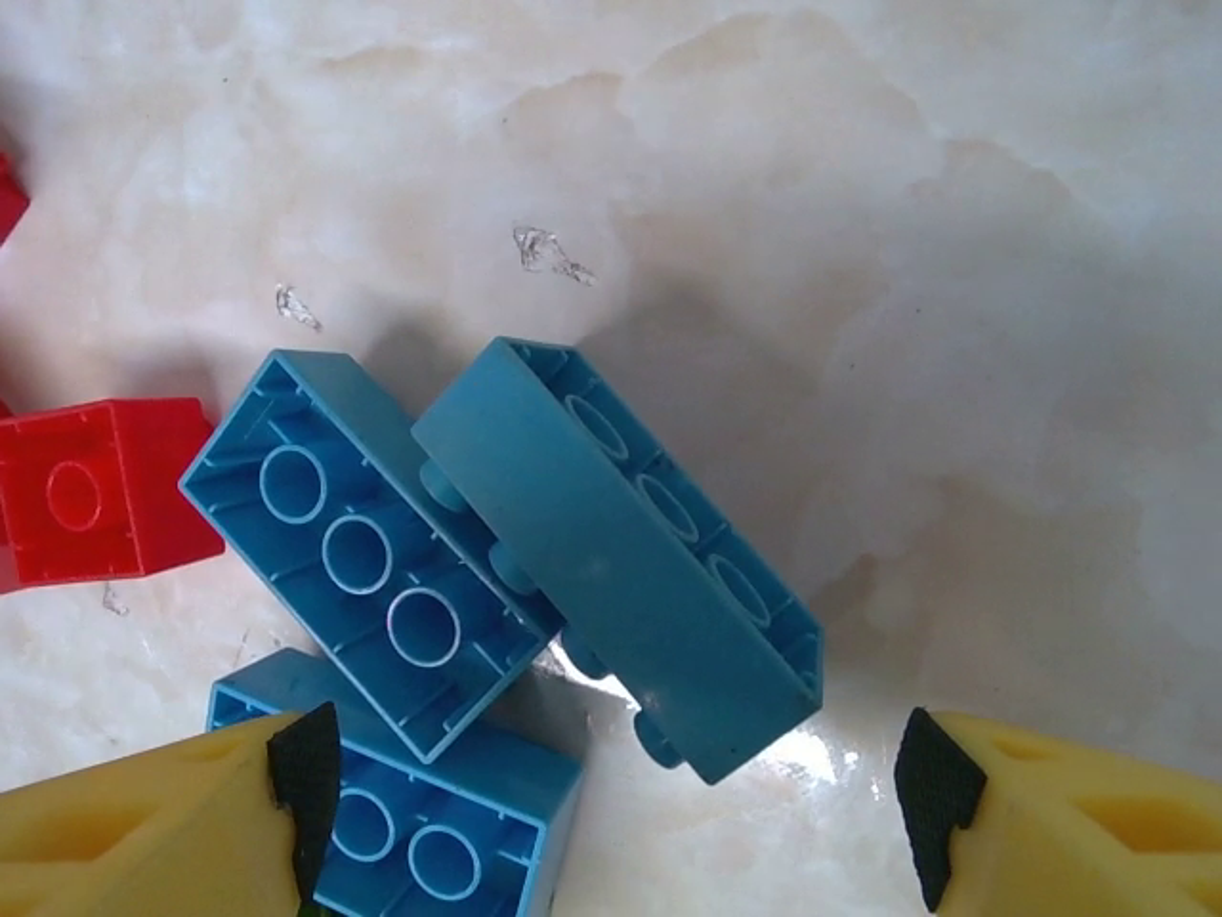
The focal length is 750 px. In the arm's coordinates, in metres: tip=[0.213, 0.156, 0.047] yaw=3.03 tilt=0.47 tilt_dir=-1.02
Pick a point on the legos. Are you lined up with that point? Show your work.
Legos: pixel (611, 554)
Where the gripper would land: (631, 728)
Error right in the picture ≈ -0.003 m
Error up in the picture ≈ 0.024 m
Picture right, in the arm's axes = (cos(yaw), sin(yaw)) = (cos(3.03), sin(3.03)) = (-0.994, 0.111)
Picture up, in the arm's axes = (-sin(yaw), cos(yaw)) = (-0.111, -0.994)
Move = error right · picture right + error up · picture up = -0.003 · (-0.994, 0.111) + 0.024 · (-0.111, -0.994) = (0.000, -0.024) m
Goal = tip + move = (0.213, 0.156) + (0.000, -0.024) = (0.213, 0.132) m
Length of the move = √(0.000² + (-0.024)²) = 0.024 m
Lined up (within 0.02 m)? 0.024 ≥ 0.02, so no
